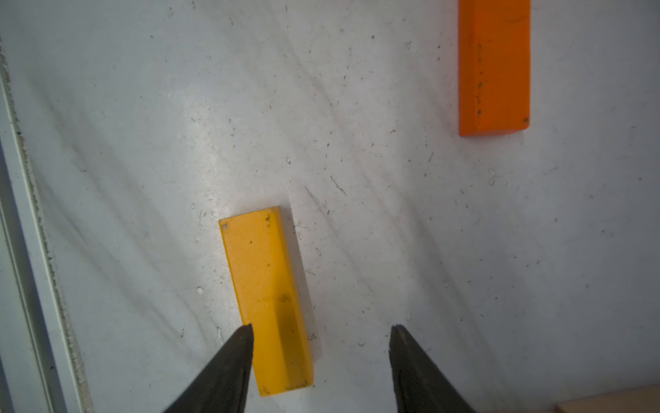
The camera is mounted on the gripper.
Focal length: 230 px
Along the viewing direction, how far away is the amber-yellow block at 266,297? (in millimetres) 118 mm
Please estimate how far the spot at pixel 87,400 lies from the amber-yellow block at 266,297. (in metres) 0.127 m
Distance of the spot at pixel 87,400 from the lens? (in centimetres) 13.5 cm
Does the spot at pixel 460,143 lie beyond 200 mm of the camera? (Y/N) N
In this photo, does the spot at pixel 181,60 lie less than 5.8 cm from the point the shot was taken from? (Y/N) N
